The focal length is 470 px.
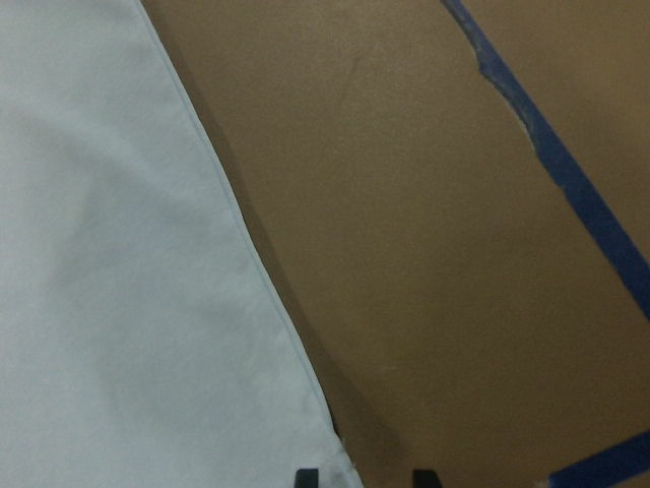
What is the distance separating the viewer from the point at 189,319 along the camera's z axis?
0.195 meters

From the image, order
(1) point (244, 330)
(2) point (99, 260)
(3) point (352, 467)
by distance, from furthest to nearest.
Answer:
(2) point (99, 260) → (1) point (244, 330) → (3) point (352, 467)

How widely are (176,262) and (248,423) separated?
7.3cm

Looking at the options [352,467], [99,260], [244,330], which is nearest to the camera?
[352,467]

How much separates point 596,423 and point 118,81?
0.248 m

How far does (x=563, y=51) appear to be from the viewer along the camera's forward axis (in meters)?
0.181

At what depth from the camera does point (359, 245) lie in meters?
0.185

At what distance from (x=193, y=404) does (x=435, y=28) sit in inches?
7.19

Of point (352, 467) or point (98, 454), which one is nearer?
point (352, 467)

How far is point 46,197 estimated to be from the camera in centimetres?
22.7

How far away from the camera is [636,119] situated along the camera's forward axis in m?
0.169

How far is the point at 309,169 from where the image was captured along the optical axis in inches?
7.76

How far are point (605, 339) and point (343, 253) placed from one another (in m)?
0.095

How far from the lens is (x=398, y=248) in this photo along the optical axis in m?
0.180

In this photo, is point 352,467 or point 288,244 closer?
point 352,467

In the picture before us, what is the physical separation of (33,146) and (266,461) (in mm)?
191

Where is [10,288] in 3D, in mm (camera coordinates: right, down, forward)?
(-149, 22, 221)

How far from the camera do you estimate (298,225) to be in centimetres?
19.3

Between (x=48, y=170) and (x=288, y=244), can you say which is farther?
(x=48, y=170)

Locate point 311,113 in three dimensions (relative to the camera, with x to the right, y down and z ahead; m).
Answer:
(-0.006, -0.056, 0.202)

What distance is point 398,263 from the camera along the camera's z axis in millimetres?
179

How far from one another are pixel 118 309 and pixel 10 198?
88 mm

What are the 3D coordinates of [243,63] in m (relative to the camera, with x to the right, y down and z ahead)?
(-0.038, -0.083, 0.217)
